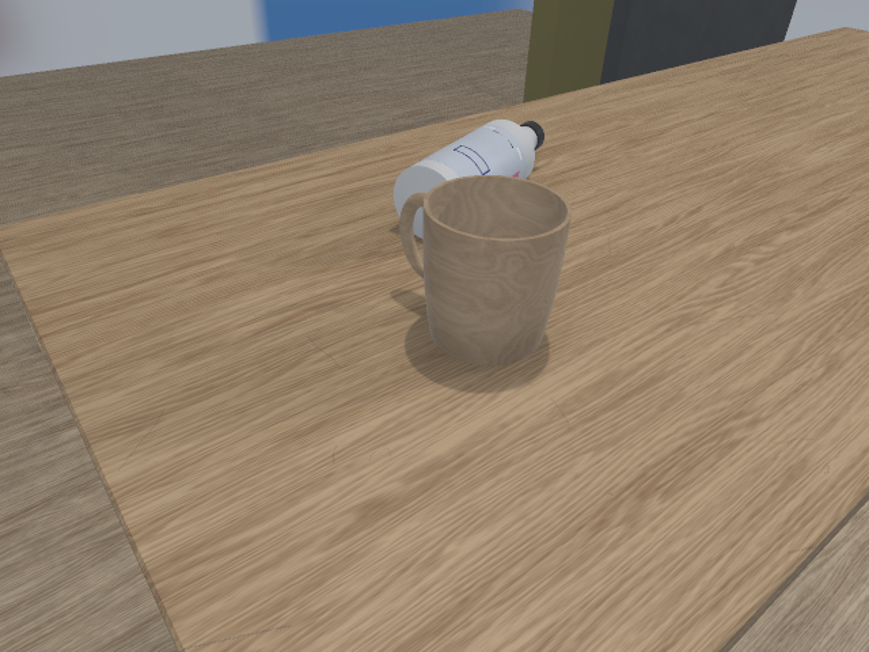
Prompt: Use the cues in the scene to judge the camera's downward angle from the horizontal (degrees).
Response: 36 deg

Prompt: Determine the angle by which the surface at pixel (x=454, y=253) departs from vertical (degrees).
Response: 1 deg

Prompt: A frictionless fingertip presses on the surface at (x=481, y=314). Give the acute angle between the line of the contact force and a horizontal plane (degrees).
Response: 3 deg

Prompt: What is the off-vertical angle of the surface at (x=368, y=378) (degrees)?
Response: 90 deg

